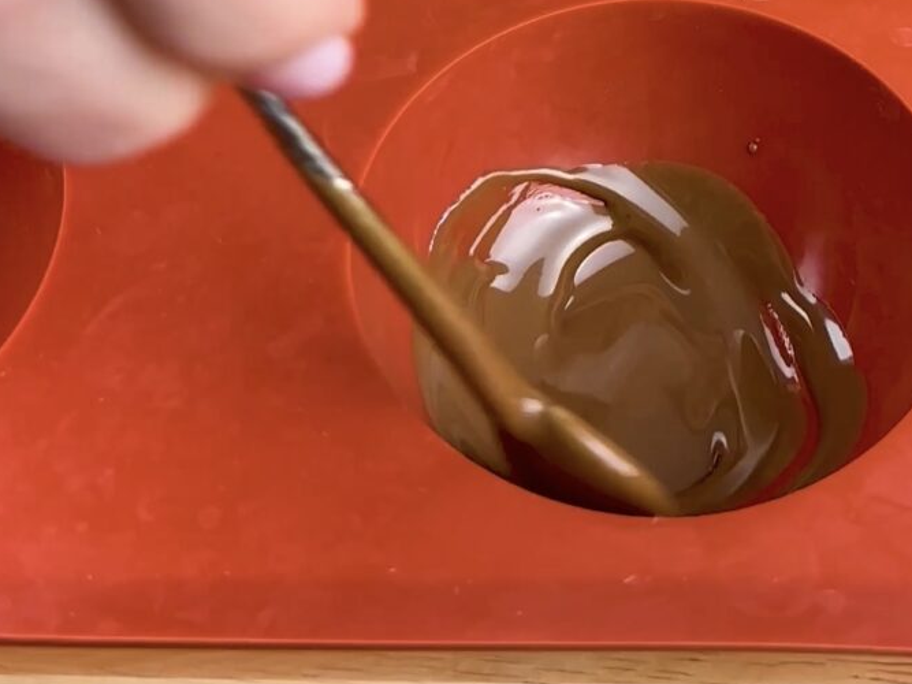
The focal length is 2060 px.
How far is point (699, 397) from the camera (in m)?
0.256
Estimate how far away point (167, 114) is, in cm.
15.8
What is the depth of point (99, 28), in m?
0.152
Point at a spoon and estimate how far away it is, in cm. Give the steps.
Location: (461, 331)
Edges: (244, 86), (647, 512)
Size in the image = √((647 - 244)² + (512 - 86)²) = 586 px
Physical size ≈ 6.3 cm
Distance = focal length · physical size / size in the image = 2060 · 6.3 / 586 = 22.1 cm
